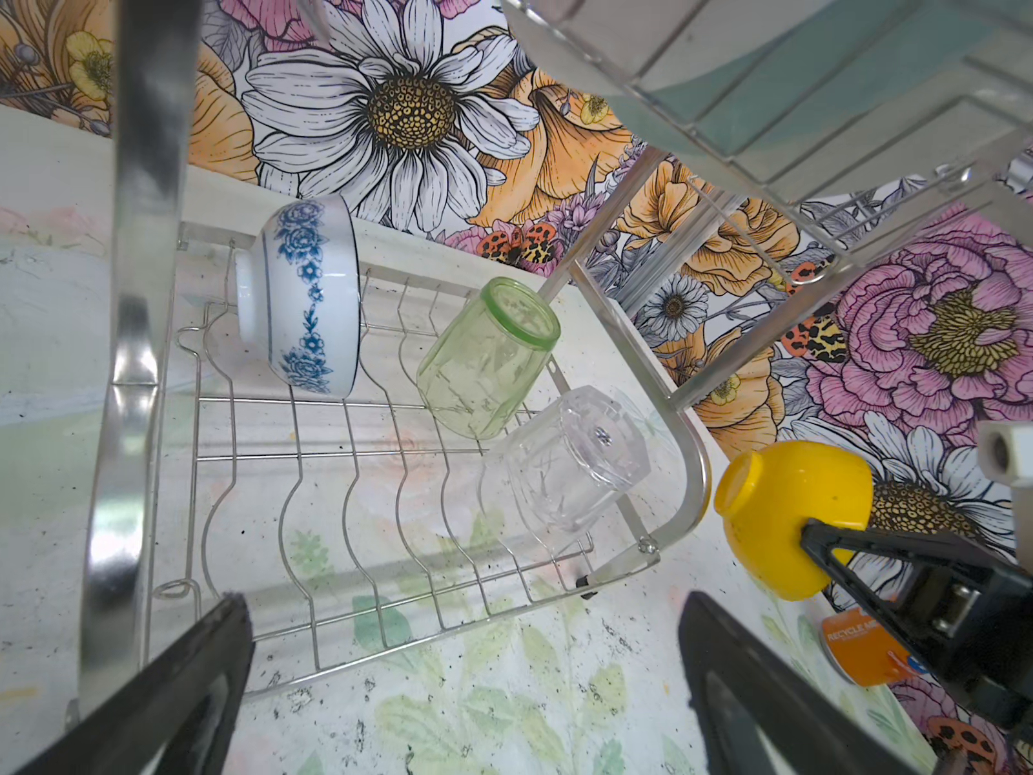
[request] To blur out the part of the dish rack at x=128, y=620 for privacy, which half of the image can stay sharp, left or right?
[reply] right
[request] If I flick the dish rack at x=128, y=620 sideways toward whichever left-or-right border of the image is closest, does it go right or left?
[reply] left
